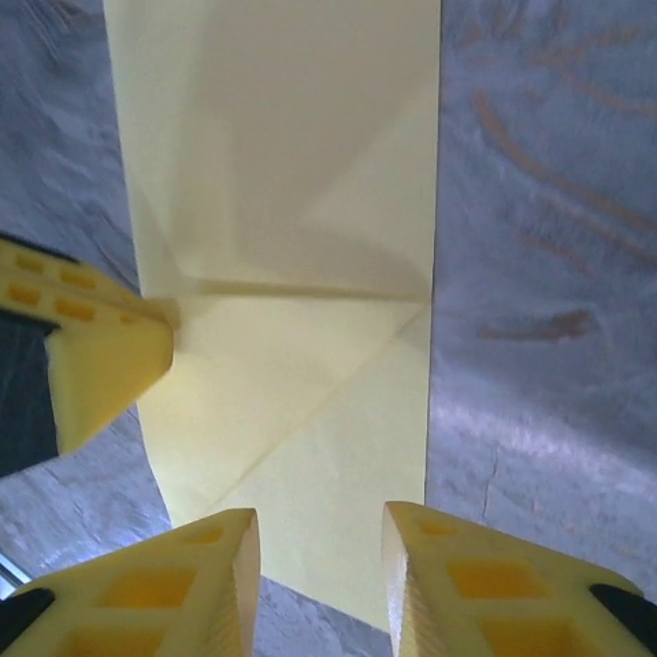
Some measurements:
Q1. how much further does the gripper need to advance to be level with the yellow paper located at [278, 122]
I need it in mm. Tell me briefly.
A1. 76 mm more.

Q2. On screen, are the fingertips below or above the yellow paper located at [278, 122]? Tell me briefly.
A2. The fingertips appear below the yellow paper located at [278, 122] in the picture.

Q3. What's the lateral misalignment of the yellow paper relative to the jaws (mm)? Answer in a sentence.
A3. It comes to 10 mm to the left.

